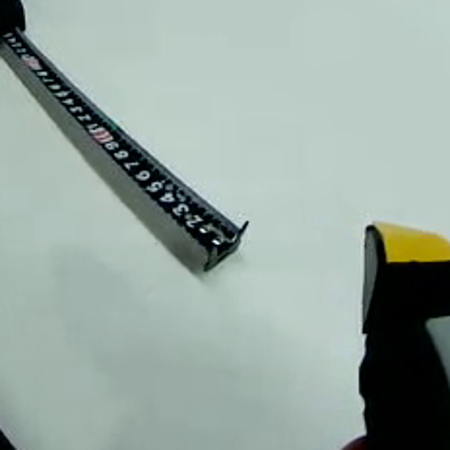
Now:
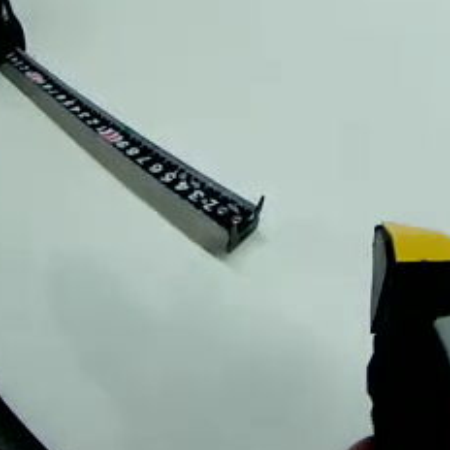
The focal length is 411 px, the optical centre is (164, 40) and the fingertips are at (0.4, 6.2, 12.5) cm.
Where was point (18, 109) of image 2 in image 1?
[11, 94]
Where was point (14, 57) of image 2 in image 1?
[12, 37]
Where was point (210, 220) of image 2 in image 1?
[191, 237]
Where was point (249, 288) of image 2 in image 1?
[226, 307]
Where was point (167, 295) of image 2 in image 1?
[147, 307]
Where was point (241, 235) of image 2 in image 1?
[220, 256]
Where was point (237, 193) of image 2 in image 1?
[222, 213]
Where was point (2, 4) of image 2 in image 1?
out of view
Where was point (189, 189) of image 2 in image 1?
[174, 201]
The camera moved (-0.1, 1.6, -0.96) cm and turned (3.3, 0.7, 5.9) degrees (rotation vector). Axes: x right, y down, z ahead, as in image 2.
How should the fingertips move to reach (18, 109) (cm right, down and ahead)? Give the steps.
In image 1: (11, 94)
Lens distortion: small
Corrected for the turn = (11, 94) rotated by (-3.3, -0.7, -5.9) degrees = (11, 135)
Shift in y = 135 − 109 = 26 px
Pixels from centre = 135 − 40 = 95 px
Depth = (focal length × move down − pixels from centre × move ahead) ÷ shift = (411 × 1.6 − 95 × (-0.96)) ÷ 26 = (657.6 − (-91.2)) ÷ 26 = 748.8 ÷ 26 = 28.8 cm
Right of the camera ≈ -10.8 cm
Down from the camera ≈ 5.1 cm
From the fingertips = (right, down, depth) − fingertips = (-10.8, 5.1, 28.8) − (0.4, 6.2, 12.5) = (-11.2, -1.1, 16.3) cm
Between the fingers? no
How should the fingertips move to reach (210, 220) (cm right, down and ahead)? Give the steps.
In image 1: (191, 237)
Lens distortion: too large to triangulate
Estimated depth ≈ 18.2 cm
Right of the camera ≈ 2.2 cm
Down from the camera ≈ 8.6 cm
From the fingertips = (right, down, depth) − fingertips = (2.2, 8.6, 18.2) − (0.4, 6.2, 12.5) = (1.8, 2.4, 5.7) cm
Between the fingers? no
